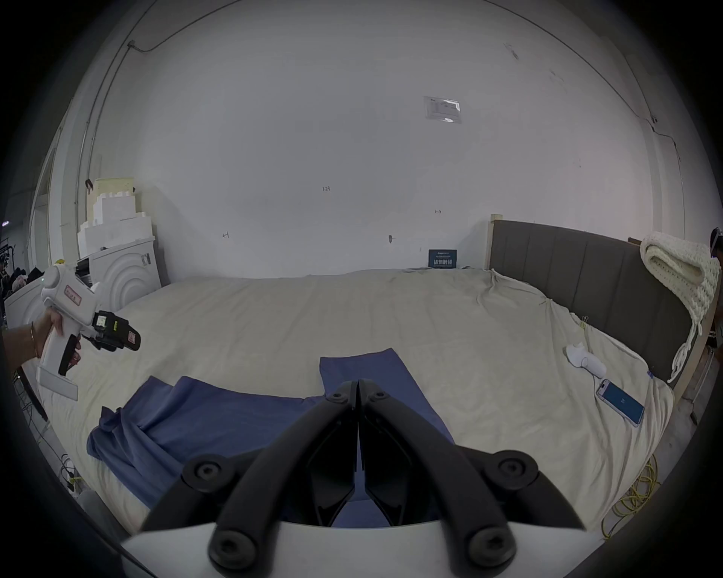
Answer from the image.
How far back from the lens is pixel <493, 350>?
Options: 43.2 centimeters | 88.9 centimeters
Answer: 43.2 centimeters
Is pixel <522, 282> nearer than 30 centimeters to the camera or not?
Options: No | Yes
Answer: No
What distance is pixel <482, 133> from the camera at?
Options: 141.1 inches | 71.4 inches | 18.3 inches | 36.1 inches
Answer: 36.1 inches
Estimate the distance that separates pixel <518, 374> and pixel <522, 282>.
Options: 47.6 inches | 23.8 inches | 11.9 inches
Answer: 23.8 inches
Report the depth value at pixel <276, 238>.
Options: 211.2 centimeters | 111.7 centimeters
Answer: 111.7 centimeters
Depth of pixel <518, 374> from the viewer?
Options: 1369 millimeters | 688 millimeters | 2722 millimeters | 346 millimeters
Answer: 346 millimeters
